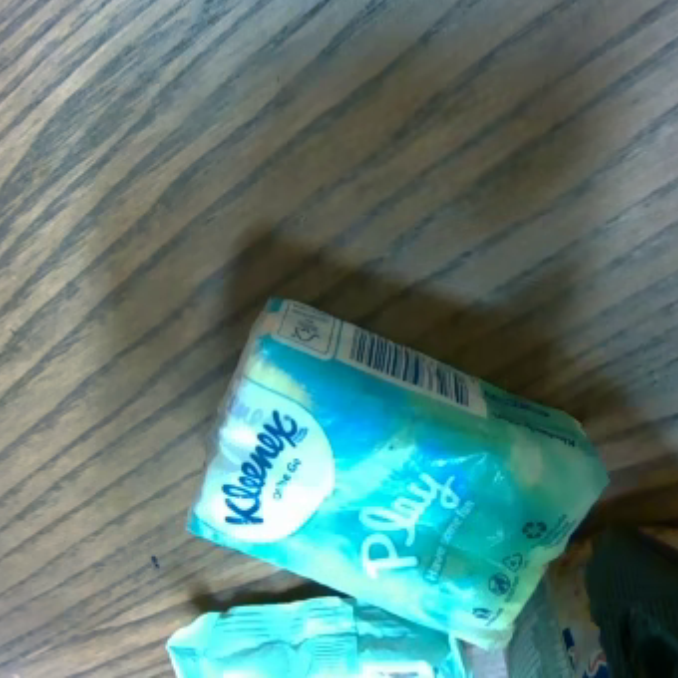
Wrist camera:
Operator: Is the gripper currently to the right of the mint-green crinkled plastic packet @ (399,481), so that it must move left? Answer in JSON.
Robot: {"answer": false}
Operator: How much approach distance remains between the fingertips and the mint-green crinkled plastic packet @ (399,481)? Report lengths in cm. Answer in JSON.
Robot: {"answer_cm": 3.1}
